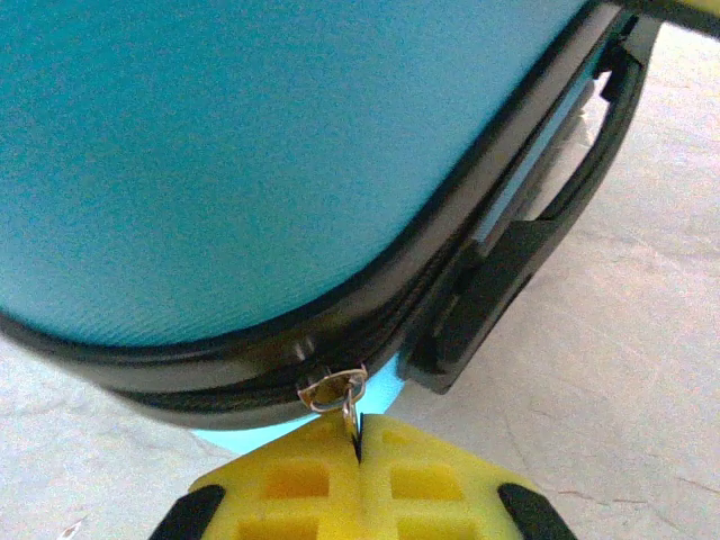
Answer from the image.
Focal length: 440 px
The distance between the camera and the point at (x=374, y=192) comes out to 2.7 inches.
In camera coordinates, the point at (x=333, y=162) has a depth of 2.4 inches.
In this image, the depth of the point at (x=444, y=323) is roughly 4.4 inches.
